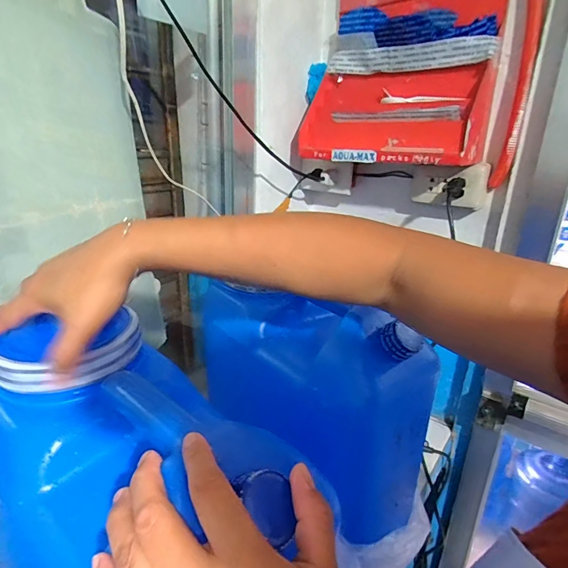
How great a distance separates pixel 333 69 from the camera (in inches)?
30.17

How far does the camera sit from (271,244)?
31.1 centimetres

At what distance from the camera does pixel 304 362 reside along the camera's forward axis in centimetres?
44.5

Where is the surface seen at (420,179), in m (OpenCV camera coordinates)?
(0.263, -0.200, 0.750)

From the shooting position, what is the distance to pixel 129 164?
22.47 inches

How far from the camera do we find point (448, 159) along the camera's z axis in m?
0.61

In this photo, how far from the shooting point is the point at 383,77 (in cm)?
72.0

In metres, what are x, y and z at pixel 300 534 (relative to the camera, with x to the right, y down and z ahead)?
(0.008, 0.129, 0.202)

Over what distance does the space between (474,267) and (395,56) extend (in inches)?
22.03

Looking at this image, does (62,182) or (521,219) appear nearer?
(62,182)

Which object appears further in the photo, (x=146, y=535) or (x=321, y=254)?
(x=321, y=254)

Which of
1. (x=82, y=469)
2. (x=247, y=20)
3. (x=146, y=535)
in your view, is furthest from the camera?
(x=247, y=20)

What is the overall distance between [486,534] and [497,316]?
1696mm

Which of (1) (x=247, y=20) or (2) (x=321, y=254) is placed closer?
(2) (x=321, y=254)

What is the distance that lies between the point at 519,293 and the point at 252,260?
0.619ft

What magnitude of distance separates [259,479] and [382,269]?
18.3 cm

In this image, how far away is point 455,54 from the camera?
0.64m

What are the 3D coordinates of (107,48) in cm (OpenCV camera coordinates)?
(-22.9, -30.6, 50.7)

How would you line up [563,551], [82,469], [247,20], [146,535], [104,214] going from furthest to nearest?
1. [247,20]
2. [104,214]
3. [82,469]
4. [563,551]
5. [146,535]

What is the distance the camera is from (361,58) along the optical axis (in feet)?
2.36

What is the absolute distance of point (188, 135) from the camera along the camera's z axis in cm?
86.6

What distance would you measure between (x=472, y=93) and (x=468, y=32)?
3.53 inches

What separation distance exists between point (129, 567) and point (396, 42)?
0.77 meters
